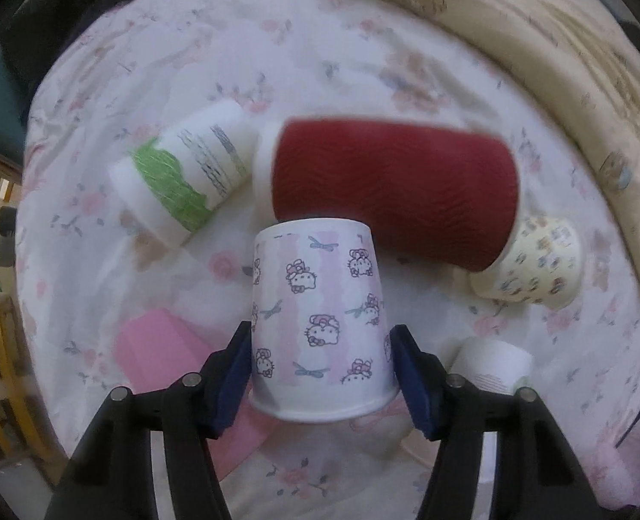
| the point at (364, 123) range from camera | 12 cm |
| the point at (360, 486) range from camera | 15 cm |
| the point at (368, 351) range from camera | 9 cm |
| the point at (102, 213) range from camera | 16 cm |
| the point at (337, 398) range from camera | 8 cm |
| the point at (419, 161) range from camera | 10 cm |
